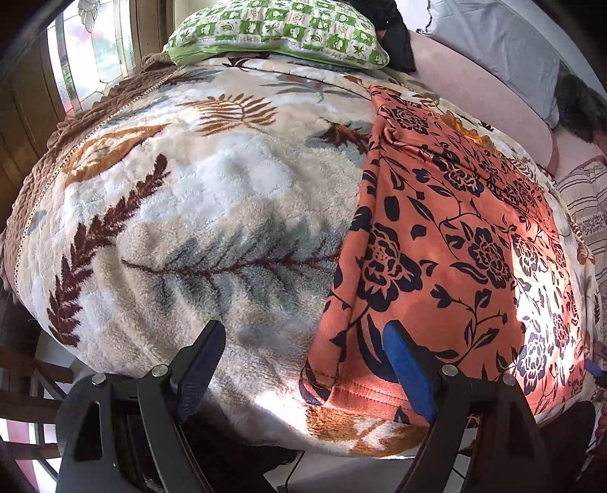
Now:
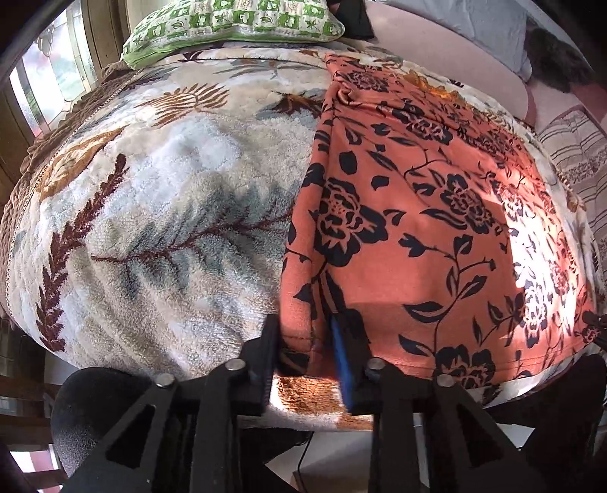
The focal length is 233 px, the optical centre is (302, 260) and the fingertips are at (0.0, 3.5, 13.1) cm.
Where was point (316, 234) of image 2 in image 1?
[360, 280]
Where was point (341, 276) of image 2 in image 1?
[380, 320]
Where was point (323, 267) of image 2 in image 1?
[365, 311]
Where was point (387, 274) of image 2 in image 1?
[418, 322]
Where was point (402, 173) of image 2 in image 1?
[437, 224]
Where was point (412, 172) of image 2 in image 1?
[446, 223]
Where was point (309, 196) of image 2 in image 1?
[357, 242]
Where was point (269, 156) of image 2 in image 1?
[319, 189]
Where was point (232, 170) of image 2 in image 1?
[284, 199]
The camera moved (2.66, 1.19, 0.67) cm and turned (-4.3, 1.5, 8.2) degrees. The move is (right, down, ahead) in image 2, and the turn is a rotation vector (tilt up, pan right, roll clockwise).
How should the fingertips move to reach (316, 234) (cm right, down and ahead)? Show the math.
Match in image 1: (360, 280)
Lens distortion: small
With the camera's turn undone = (360, 280) rotated by (4.3, -1.5, -8.2) degrees = (354, 254)
Disparity in x = 354 − 316 = 38 px
Pixels from centre = 354 − 302 = 52 px
Depth = (focal length × move right − pixels from centre × move ahead) ÷ disparity = (233 × 2.66 − 52 × 0.67) ÷ 38 = (619.78 − 34.84) ÷ 38 = 584.94 ÷ 38 = 15.4 cm
Right of the camera = (x − centre x) × depth ÷ focal length = (316 − 302) × 15.4 ÷ 233 = 0.9 cm
Down from the camera = (y − centre y) × depth ÷ focal length = (234 − 260) × 15.4 ÷ 233 = -1.7 cm
From the fingertips = (right, down, depth) − fingertips = (0.9, -1.7, 15.4) − (0.0, 3.5, 13.1) = (0.9, -5.2, 2.3) cm
Is that point where the fingertips would close? no
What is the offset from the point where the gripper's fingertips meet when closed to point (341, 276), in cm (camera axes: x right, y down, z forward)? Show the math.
Match in image 1: (380, 320)
Lens distortion: too large to triangulate
Estimated depth ≈ 13.8 cm
Right of the camera = (x − centre x) × depth ÷ focal length = (341 − 302) × 13.8 ÷ 233 = 2.3 cm
Down from the camera = (y − centre y) × depth ÷ focal length = (276 − 260) × 13.8 ÷ 233 = 0.9 cm
From the fingertips = (right, down, depth) − fingertips = (2.3, 0.9, 13.8) − (0.0, 3.5, 13.1) = (2.3, -2.6, 0.7) cm
Is that point where the fingertips would close? no
